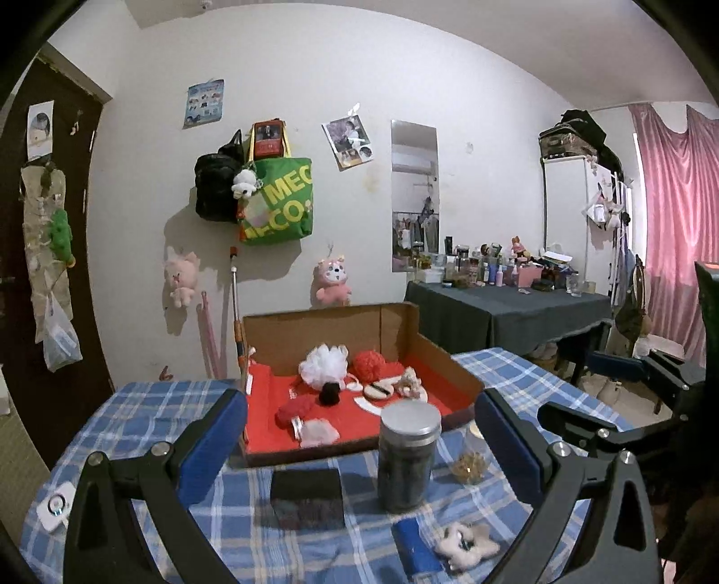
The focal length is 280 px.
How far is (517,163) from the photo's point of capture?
156.2cm

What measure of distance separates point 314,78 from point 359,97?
27.3 cm

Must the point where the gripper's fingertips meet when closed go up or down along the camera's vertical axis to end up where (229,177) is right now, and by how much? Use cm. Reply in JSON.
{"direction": "up", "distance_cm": 58.5}

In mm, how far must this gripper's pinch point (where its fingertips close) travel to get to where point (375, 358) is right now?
403

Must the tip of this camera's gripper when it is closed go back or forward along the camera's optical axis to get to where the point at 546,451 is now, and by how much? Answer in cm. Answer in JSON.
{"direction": "back", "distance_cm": 6.8}

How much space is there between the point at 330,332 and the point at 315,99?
4.274 ft

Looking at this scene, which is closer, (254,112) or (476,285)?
(254,112)

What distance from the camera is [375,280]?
1477mm

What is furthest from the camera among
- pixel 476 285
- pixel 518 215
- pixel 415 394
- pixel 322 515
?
pixel 518 215

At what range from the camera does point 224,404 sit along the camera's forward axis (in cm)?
9.0

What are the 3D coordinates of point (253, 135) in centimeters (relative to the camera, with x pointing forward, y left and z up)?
(101.2, 49.3, 81.4)

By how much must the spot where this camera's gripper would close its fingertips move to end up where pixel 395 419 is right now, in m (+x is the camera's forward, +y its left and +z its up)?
(0.108, -0.032, -0.064)

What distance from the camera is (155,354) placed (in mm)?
1211

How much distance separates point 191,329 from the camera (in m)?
1.249

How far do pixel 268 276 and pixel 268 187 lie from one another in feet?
1.502

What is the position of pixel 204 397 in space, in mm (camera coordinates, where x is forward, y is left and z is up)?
(457, 303, -166)

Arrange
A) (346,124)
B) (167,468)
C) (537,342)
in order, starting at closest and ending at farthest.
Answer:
(167,468) < (537,342) < (346,124)

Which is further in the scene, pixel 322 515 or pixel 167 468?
pixel 322 515

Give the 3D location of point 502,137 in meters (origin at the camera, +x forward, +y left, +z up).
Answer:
(1.478, -1.011, 1.238)

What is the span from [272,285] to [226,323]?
316mm

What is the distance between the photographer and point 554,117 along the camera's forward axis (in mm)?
1558

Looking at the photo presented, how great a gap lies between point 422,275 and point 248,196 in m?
0.972

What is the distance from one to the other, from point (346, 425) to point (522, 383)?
0.379 metres

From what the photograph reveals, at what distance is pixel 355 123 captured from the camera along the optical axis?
1220 millimetres

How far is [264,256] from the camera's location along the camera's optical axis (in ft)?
4.199

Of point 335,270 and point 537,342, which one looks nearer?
point 537,342

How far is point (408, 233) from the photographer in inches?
57.61
